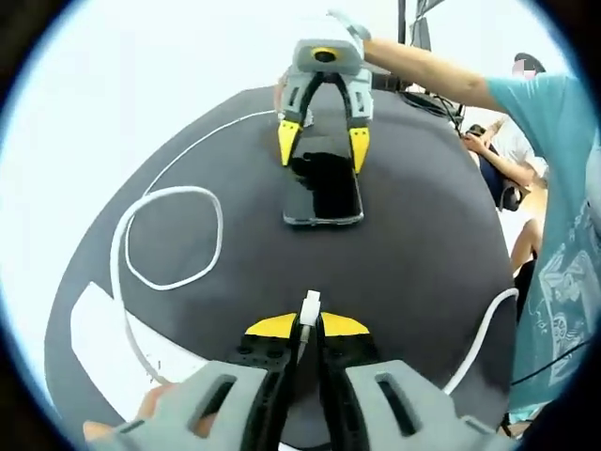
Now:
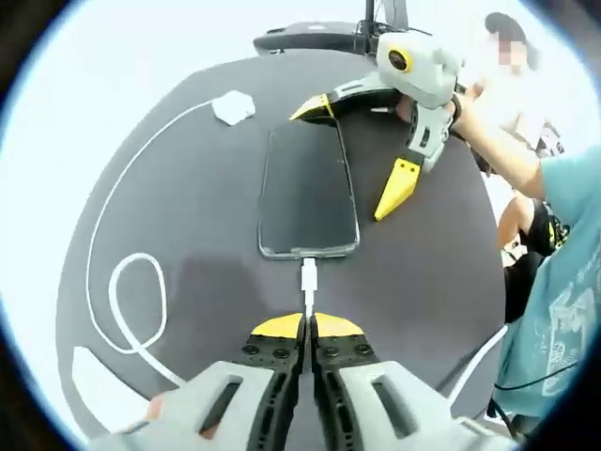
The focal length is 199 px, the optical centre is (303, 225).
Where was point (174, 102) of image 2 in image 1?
[232, 109]
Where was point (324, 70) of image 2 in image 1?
hidden
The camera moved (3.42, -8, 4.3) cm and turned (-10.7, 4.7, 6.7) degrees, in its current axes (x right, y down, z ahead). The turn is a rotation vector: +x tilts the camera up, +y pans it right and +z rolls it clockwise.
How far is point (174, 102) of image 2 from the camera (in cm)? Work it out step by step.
Same point in image 1: (232, 109)
Lens distortion: too large to triangulate
Estimated depth ≈ 32.2 cm
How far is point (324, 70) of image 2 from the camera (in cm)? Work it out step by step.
Same point in image 1: hidden, so can't triangulate
Estimated depth ≈ 31.1 cm
